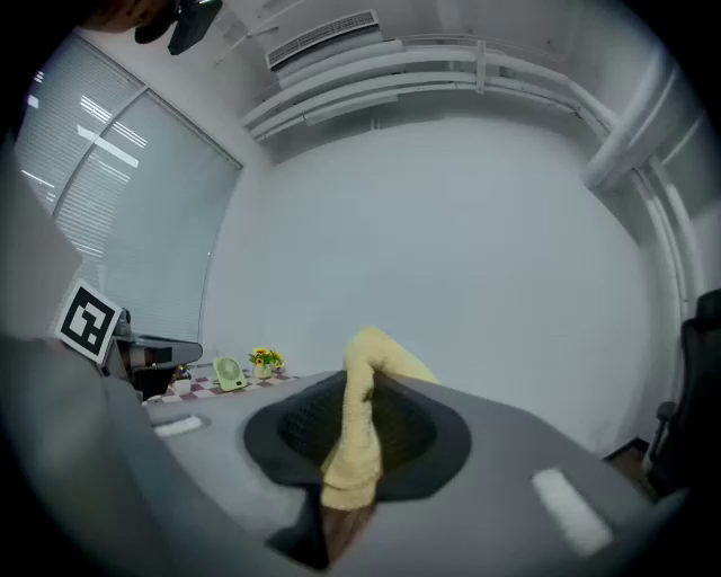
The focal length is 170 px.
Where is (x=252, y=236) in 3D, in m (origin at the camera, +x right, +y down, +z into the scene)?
(-0.938, -0.453, 1.272)

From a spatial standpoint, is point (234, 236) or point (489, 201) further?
point (234, 236)

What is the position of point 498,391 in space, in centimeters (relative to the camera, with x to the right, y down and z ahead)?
(61.1, 46.2, 57.5)

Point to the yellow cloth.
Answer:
(355, 445)

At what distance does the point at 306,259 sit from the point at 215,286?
73.7 centimetres

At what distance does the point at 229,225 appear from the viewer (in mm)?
1109

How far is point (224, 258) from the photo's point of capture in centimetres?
108.3

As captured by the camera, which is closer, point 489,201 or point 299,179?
point 489,201

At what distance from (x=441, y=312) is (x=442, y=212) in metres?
0.528

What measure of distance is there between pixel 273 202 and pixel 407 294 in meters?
1.350

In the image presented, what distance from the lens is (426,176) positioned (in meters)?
0.883

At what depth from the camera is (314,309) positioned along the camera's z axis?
0.939 m

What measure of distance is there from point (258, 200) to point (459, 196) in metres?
1.656

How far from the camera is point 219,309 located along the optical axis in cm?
102.1

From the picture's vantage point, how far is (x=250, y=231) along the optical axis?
4.253ft

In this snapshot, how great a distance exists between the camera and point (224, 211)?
1.062m

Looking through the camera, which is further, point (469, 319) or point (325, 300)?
point (325, 300)

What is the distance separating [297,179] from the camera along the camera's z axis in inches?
48.91
